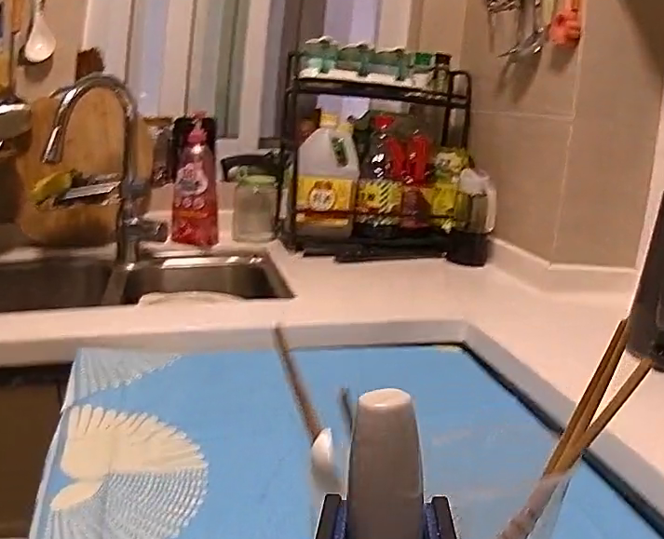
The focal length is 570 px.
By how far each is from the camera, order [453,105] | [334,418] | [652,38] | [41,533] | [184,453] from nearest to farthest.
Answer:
[41,533]
[184,453]
[334,418]
[652,38]
[453,105]

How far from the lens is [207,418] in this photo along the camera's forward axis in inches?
23.09

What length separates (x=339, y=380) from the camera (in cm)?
68.5

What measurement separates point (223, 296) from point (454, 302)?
0.437 m

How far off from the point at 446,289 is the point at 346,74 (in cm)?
50.1

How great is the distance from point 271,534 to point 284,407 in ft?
0.688

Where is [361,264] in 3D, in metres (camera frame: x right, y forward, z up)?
(0.057, 1.110, 0.009)

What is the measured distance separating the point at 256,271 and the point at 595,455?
74.4 centimetres

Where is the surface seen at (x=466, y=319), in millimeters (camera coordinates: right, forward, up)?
(197, 825, -72)

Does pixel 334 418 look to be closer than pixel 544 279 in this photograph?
Yes

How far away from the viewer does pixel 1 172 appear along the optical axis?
107.1 cm

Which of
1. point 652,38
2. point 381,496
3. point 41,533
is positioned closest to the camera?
point 381,496

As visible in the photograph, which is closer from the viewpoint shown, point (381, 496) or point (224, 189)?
point (381, 496)

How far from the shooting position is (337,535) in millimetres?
99

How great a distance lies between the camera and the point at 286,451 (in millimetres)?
541

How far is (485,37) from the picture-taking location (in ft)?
3.876

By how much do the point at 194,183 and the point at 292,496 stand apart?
81.8 centimetres

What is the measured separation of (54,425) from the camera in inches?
27.66

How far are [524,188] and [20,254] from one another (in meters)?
1.035

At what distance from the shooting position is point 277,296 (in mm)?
978

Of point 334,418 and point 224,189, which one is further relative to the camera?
point 224,189

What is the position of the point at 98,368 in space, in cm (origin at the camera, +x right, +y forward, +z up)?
(-28.7, 65.2, -11.0)

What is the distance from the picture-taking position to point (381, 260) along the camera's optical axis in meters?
1.140
